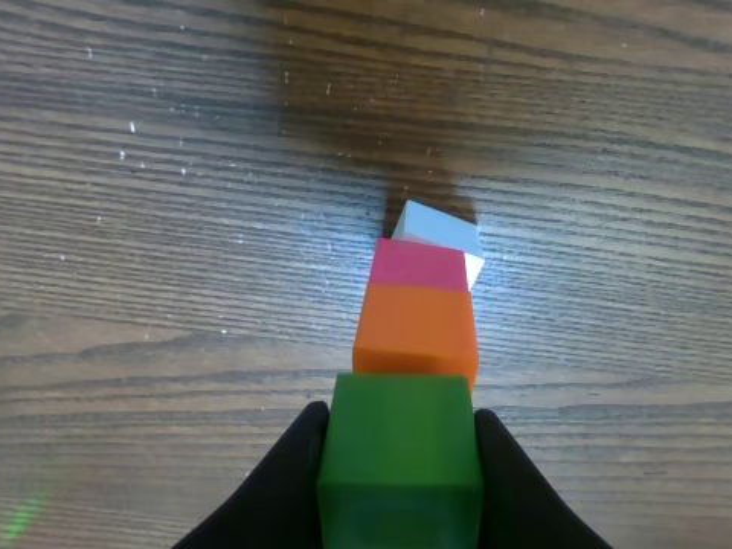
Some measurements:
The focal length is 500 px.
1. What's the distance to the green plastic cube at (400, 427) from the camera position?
Approx. 86mm.
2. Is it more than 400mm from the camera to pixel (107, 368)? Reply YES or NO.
NO.
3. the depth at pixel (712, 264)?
Approx. 166mm.
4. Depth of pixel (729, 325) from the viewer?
Approx. 176mm.
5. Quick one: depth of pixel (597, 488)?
Approx. 223mm.
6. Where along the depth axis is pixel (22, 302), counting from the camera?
Approx. 206mm.
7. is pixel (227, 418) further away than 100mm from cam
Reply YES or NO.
YES.
